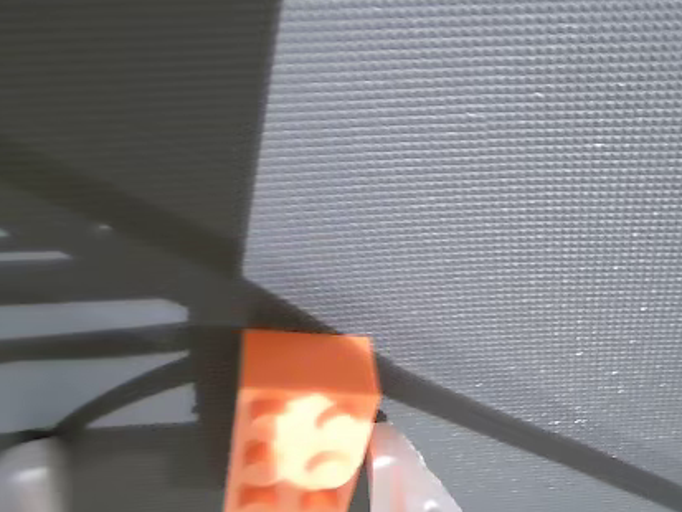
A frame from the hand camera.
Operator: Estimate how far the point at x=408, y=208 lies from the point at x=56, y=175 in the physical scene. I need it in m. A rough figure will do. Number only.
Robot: 0.05
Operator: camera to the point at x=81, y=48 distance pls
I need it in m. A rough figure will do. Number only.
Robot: 0.07
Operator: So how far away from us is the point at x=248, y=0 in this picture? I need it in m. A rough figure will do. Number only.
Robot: 0.07
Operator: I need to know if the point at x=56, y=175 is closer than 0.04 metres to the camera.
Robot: No
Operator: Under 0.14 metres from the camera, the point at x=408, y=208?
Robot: Yes
